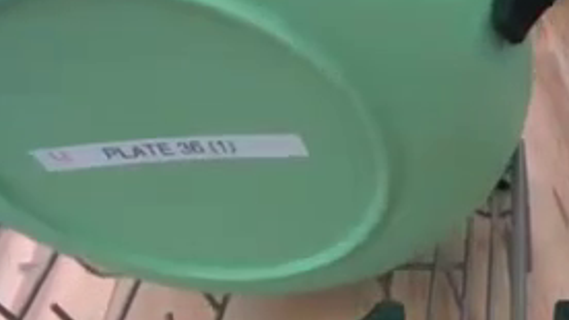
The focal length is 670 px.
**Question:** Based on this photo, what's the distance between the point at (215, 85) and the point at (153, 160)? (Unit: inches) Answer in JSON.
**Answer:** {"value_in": 1.7}

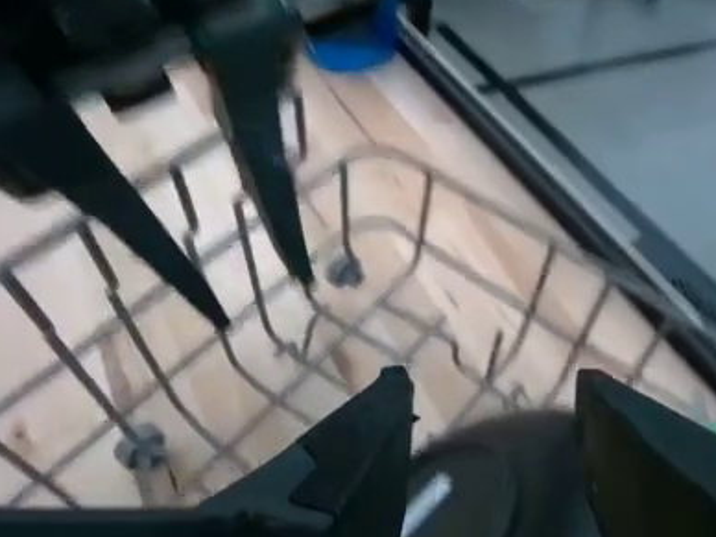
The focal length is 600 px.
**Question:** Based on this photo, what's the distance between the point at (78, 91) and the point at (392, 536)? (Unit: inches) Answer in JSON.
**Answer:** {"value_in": 6.0}

